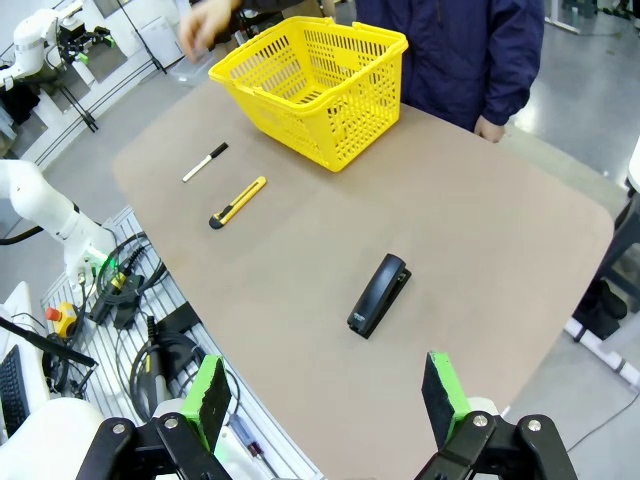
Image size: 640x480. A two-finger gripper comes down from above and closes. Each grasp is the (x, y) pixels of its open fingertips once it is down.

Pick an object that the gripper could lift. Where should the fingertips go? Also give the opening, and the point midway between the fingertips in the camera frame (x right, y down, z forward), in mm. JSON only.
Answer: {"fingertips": [[354, 298], [403, 297]], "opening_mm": 69, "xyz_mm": [82, 69, 503]}

